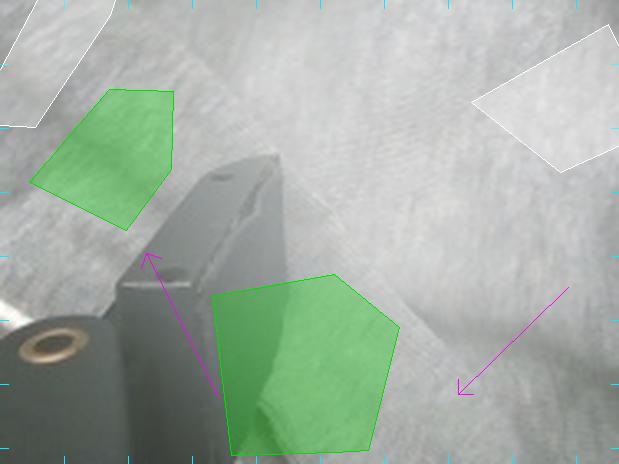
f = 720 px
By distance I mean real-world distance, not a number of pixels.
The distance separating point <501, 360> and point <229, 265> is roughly 1.8 in.
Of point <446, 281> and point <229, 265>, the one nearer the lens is point <229, 265>.
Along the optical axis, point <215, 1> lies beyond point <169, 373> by 2.4 in.
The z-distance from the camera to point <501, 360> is 4.0 in.
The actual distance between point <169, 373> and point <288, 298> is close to 1.1 in.
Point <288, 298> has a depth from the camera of 3.8 in.
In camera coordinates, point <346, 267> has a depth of 3.8 in.
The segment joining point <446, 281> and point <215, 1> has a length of 2.7 in.
